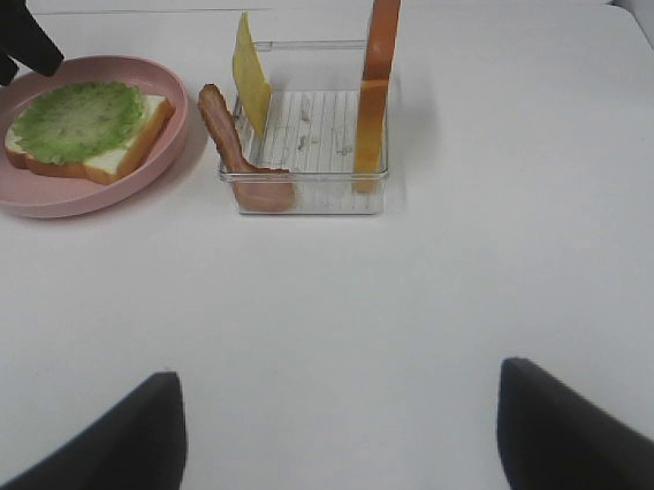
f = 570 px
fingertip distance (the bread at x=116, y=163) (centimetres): 42.1
